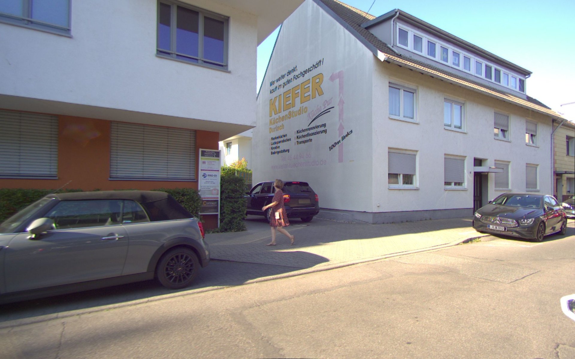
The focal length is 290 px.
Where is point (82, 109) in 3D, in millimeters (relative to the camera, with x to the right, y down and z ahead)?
(-5434, -1818, 7732)

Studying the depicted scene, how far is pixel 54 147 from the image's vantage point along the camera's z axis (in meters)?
7.56

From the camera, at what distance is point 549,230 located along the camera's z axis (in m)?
10.5

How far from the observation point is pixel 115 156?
326 inches

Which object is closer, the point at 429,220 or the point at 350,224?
the point at 350,224

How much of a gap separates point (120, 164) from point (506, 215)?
11.6 metres

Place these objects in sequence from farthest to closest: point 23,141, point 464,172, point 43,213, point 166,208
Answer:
point 464,172 > point 23,141 > point 166,208 > point 43,213

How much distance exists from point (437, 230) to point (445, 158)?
5.99m

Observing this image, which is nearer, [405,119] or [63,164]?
[63,164]

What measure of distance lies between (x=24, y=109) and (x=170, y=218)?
596cm

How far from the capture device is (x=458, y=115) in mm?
15220

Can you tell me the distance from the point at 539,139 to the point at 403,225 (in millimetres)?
16463

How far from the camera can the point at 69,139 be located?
25.0 ft

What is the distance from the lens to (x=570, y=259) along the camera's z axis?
6.08 meters

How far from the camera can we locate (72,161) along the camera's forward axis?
767cm

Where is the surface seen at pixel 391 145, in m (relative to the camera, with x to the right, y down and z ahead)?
(4.22, -1.44, 12.21)

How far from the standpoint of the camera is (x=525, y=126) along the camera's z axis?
1884 cm

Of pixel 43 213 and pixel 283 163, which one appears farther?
pixel 283 163

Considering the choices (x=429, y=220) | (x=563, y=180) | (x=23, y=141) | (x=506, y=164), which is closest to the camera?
(x=23, y=141)

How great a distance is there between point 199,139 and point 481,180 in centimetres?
1506

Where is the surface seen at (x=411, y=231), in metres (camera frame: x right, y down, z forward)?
(3.94, 1.53, 9.50)

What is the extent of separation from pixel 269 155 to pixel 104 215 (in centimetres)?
1476

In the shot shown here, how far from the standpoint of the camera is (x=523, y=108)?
1857cm
